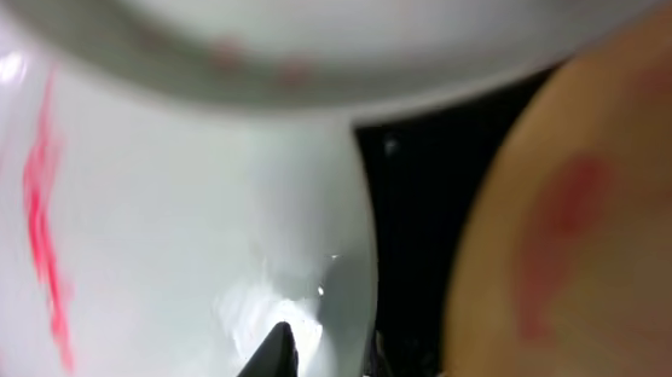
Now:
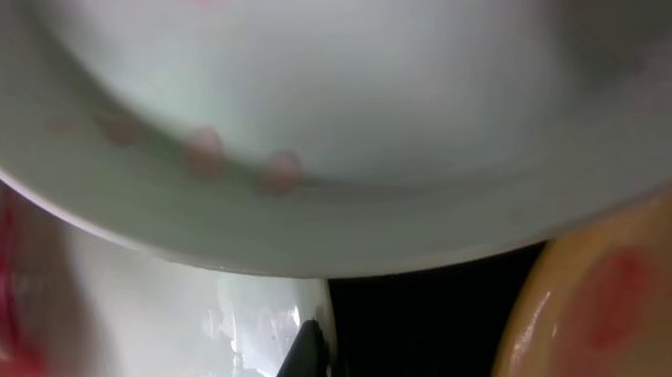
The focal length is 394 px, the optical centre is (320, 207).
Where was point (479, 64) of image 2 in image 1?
out of view
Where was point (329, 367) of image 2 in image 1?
on the gripper
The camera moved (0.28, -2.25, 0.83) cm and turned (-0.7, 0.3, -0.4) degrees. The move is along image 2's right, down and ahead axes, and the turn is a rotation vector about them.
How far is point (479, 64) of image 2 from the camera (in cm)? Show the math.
In image 1: out of view, so can't triangulate
Depth by eye ≈ 8.7 cm
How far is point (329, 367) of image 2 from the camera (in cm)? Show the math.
In image 1: it moves with the camera, so can't triangulate
Depth by eye ≈ 7.3 cm
